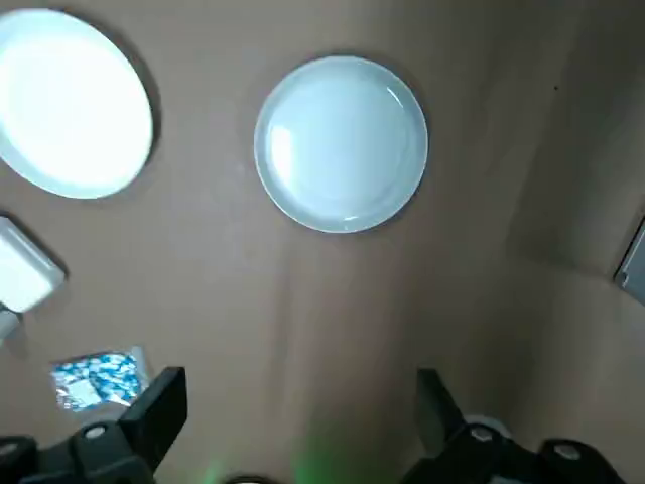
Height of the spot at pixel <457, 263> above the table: 0.0 centimeters
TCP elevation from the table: 31.8 centimeters
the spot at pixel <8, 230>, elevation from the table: 1.6 centimeters
